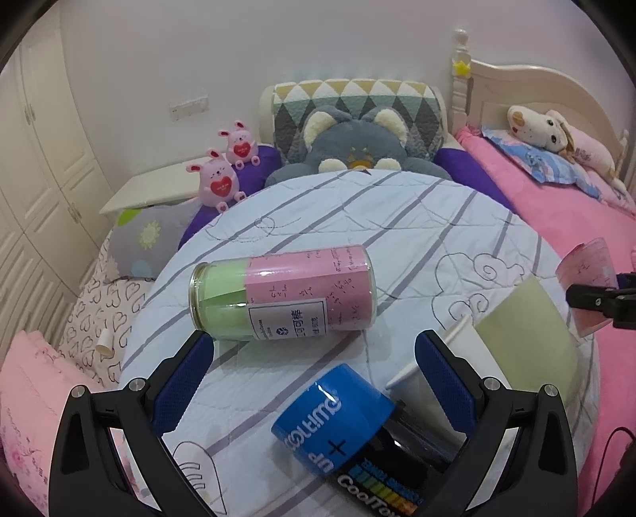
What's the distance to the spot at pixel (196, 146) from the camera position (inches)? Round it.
about 44 in
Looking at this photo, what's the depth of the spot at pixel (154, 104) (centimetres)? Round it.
about 91 cm
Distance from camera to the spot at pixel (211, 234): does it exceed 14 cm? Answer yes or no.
yes
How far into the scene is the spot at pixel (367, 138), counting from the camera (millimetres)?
about 703 mm
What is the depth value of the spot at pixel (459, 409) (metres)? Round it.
about 0.06 m
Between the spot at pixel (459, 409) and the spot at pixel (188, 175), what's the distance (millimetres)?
about 1254 mm
